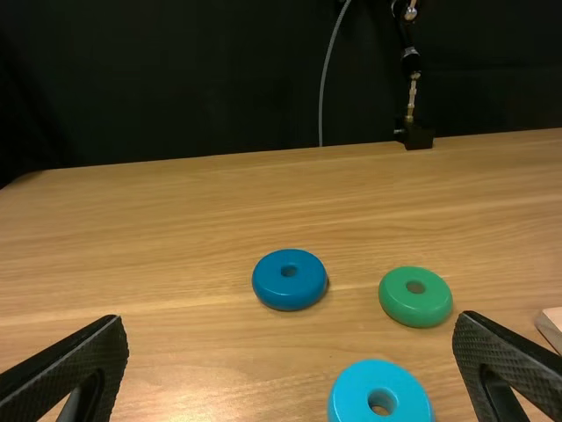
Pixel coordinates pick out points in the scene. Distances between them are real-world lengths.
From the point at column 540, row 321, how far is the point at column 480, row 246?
0.107 meters
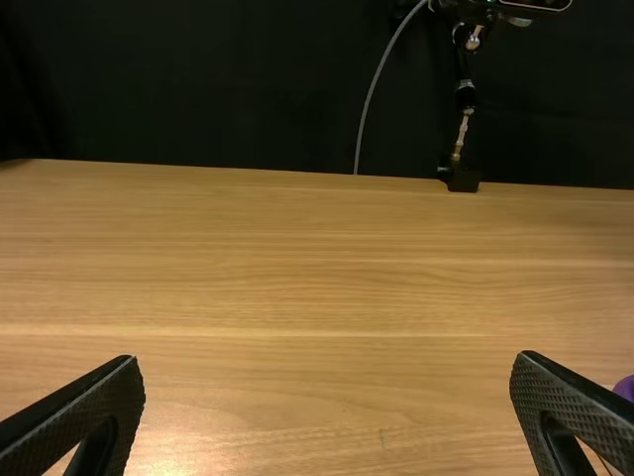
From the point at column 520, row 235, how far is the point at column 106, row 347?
0.465 meters
